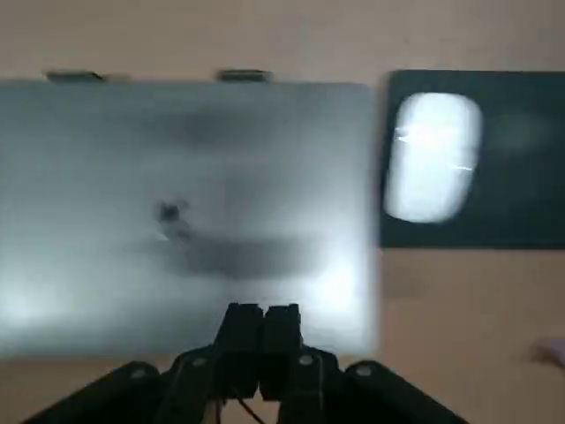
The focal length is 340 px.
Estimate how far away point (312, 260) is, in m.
0.263
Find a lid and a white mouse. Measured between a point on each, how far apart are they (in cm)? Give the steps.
Lid: at (177, 213), depth: about 26.3 cm
White mouse: at (433, 158), depth: about 29.5 cm
Difference in the image plane: about 21.6 cm
Depth difference = 29.5 - 26.3 = 3.2 cm
Total distance = sqrt(difference in the image plane^2 + depth difference^2) = sqrt(21.6^2 + 3.2^2) = 21.8 cm
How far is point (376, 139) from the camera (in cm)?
29.8
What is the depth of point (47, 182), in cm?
26.2
